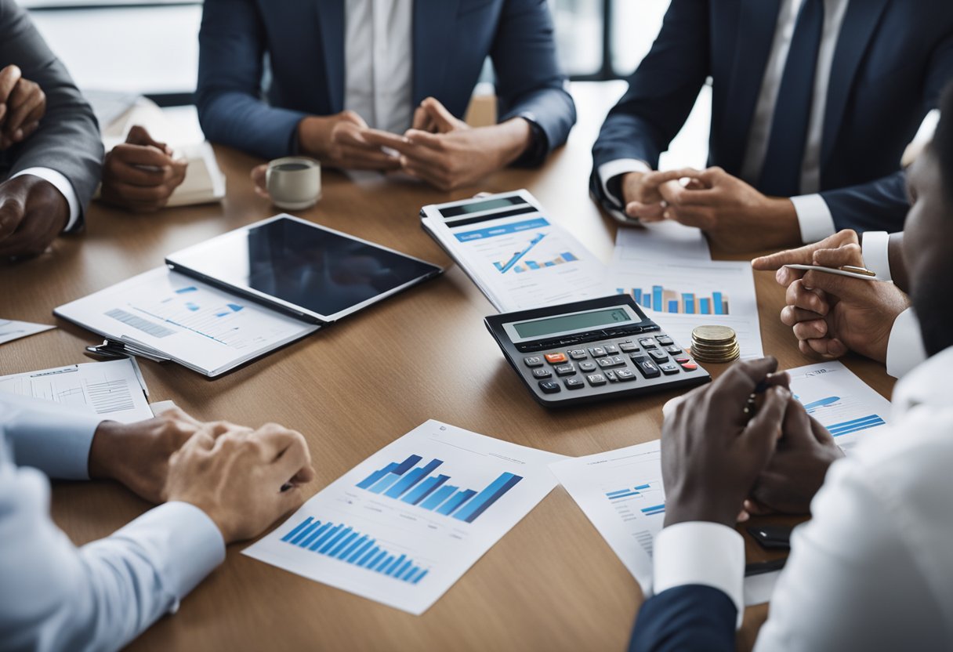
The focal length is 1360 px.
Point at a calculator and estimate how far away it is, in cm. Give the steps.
Position in the image: (592, 352)
Edges: (497, 340), (710, 377)
Apparent size = sqrt((710 - 497)^2 + (377 - 340)^2) = 216 px
Physical size: about 20.2 cm
Distance from the camera = focal length * physical size / apparent size = 1360 * 20.2 / 216 = 127.2 cm
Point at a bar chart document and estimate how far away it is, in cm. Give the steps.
Position in the image: (411, 515)
Edges: (262, 560), (563, 458)
Apparent size = sqrt((563 - 262)^2 + (560 - 458)^2) = 318 px
Physical size: about 25.3 cm
Distance from the camera = focal length * physical size / apparent size = 1360 * 25.3 / 318 = 108.2 cm
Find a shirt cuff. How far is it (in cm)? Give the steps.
Position in the image: (179, 545)
Edges: (146, 512), (206, 575)
Apparent size = sqrt((206 - 146)^2 + (575 - 512)^2) = 87 px
Physical size: about 6.5 cm
Distance from the camera = focal length * physical size / apparent size = 1360 * 6.5 / 87 = 101.6 cm
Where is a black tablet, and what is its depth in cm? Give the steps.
Position in the image: (301, 268)
Edges: (168, 256), (435, 276)
Apparent size = sqrt((435 - 168)^2 + (276 - 256)^2) = 268 px
Physical size: about 28.8 cm
Distance from the camera = focal length * physical size / apparent size = 1360 * 28.8 / 268 = 146.1 cm
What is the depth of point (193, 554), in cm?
102.4
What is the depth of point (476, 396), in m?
1.249
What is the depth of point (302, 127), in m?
1.823
